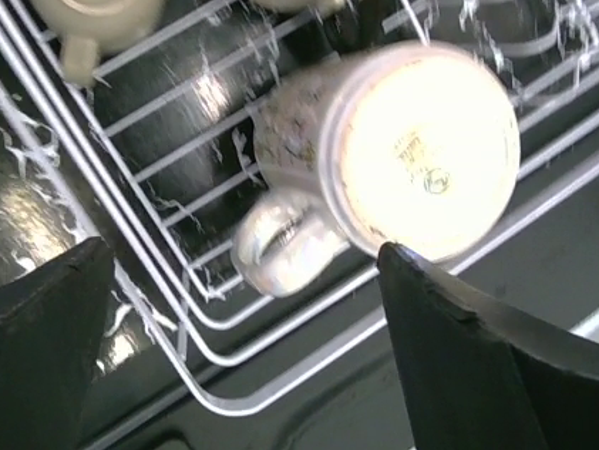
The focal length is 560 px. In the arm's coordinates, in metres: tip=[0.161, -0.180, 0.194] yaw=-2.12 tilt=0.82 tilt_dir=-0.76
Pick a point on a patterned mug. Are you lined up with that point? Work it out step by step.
Patterned mug: pixel (410, 161)
Going straight down, the gripper lands at: (181, 182)
Offset right in the image ≈ 0.072 m
Offset up in the image ≈ 0.020 m
Image right, in the arm's axes = (cos(yaw), sin(yaw)) = (cos(-2.12), sin(-2.12)) = (-0.522, -0.853)
Image up, in the arm's axes = (-sin(yaw), cos(yaw)) = (0.853, -0.522)
Move = offset right * image right + offset up * image up = 0.072 * (-0.522, -0.853) + 0.020 * (0.853, -0.522) = (-0.021, -0.072) m
Target = tip + move = (0.161, -0.180) + (-0.021, -0.072) = (0.140, -0.252) m
Length of the move = sqrt((-0.021)^2 + (-0.072)^2) = 0.075 m
Lined up (within 0.02 m)? 0.075 >= 0.02, so no
